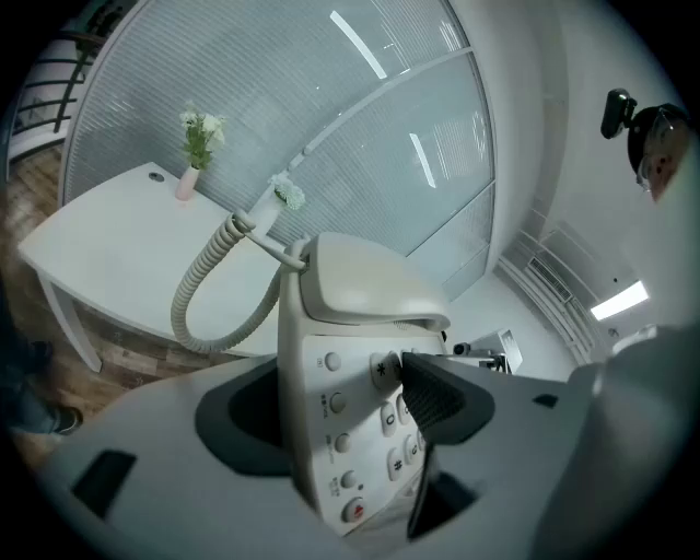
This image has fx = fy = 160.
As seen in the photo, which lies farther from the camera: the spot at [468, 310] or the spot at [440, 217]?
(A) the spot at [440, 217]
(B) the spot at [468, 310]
B
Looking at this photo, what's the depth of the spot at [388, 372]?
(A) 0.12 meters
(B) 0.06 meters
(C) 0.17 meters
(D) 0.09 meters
D
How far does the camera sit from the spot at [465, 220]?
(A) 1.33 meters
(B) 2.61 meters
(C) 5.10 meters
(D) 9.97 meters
A
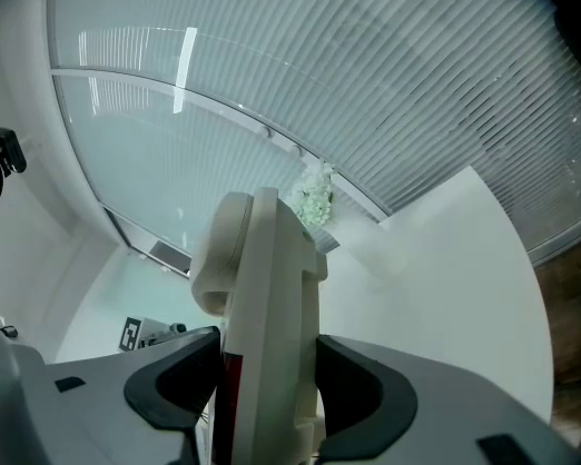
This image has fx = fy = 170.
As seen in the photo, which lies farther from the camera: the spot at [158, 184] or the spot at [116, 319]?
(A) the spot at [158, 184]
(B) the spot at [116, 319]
B
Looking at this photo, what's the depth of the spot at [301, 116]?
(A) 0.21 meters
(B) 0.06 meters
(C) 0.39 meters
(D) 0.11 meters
C
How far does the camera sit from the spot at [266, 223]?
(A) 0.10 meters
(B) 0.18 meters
A
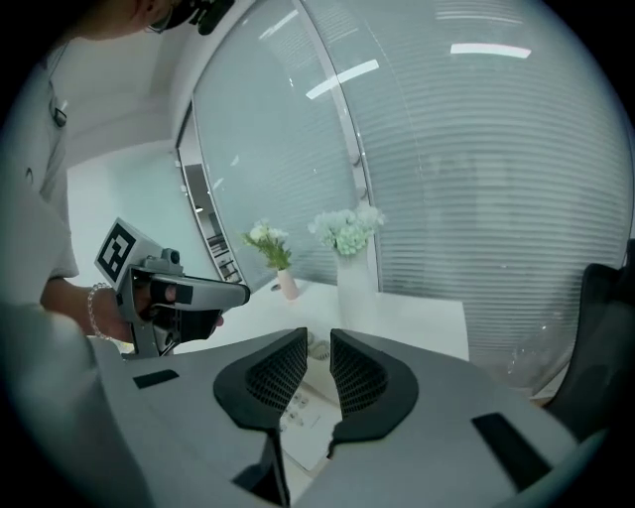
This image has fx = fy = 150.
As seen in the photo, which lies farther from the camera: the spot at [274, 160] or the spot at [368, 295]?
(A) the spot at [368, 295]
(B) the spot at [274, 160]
B
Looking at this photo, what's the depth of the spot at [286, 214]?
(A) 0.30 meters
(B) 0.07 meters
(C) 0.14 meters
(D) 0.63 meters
D
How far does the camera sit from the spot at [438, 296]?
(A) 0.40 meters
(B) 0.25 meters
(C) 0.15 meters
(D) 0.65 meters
A
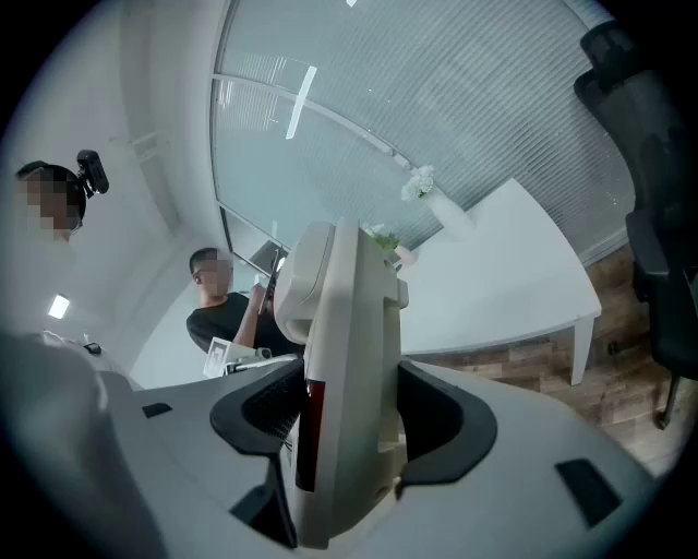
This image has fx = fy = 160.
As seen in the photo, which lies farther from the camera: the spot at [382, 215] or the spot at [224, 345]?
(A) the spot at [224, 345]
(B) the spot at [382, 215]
B
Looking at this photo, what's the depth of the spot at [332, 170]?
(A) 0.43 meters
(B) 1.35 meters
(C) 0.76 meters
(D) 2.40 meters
C
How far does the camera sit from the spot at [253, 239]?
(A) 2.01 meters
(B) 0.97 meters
A
